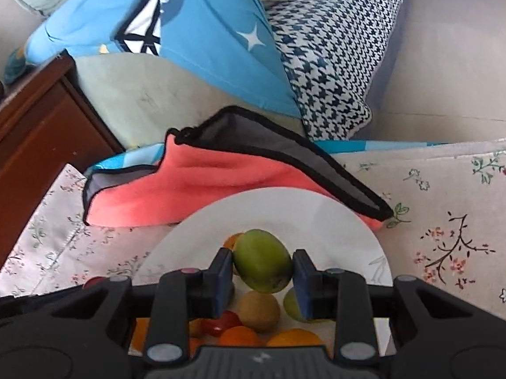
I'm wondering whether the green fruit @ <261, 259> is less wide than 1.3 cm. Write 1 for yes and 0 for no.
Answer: 0
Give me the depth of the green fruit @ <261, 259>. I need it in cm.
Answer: 13.0
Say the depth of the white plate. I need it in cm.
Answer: 24.1
